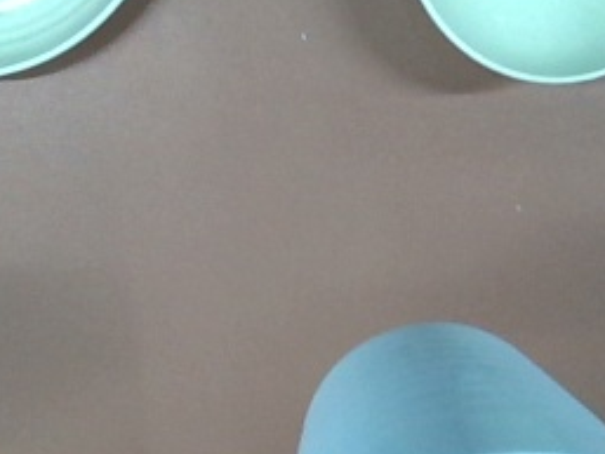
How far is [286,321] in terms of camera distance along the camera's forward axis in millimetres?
464

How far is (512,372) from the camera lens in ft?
0.570

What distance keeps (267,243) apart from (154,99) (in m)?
0.088

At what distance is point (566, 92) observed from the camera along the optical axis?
452 millimetres

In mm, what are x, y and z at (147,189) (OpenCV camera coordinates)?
(-76, -18, 452)

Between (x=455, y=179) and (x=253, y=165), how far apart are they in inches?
3.97

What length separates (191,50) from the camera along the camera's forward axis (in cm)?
44.2

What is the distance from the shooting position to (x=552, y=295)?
18.41 inches

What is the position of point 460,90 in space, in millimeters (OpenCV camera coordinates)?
(78, -67, 450)

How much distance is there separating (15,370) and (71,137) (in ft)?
0.400

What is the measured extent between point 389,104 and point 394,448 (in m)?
0.324

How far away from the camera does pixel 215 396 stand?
47.0cm

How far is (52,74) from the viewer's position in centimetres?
44.2

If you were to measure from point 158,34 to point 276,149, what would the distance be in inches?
3.05

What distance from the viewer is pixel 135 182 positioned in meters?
0.451

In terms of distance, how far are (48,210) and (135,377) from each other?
0.310 feet

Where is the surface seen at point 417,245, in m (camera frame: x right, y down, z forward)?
(0.059, 0.010, 0.461)

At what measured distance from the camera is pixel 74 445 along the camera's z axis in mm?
471
